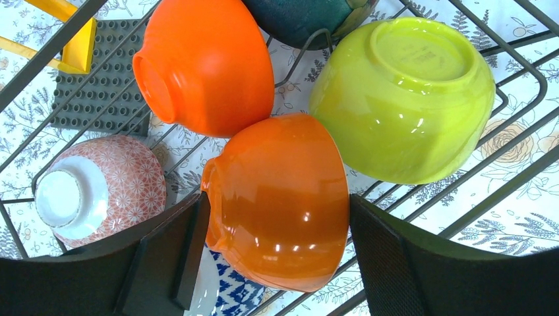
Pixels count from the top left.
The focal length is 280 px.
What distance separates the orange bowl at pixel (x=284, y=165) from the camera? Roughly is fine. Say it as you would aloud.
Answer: Thirteen centimetres.
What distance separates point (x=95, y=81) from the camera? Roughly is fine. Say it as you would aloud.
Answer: Thirty-one centimetres.
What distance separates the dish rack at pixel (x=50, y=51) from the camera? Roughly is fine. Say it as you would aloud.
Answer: Twenty centimetres.
